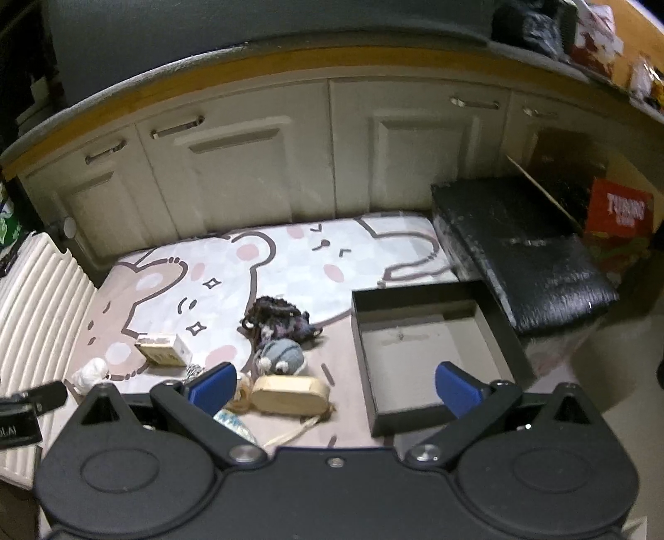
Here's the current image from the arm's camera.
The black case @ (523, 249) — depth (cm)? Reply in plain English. 43.3cm, roughly.
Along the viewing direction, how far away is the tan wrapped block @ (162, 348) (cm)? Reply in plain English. It's about 37.2cm away.
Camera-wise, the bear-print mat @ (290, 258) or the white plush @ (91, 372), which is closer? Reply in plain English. The white plush.
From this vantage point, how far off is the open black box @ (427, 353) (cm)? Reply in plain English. Somewhere near 40.8cm.
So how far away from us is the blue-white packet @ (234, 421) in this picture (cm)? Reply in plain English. About 32.1cm.
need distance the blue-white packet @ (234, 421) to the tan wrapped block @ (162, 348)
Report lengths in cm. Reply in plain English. Around 15.0cm.
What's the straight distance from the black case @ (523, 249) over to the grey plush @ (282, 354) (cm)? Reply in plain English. About 39.9cm, straight-line.
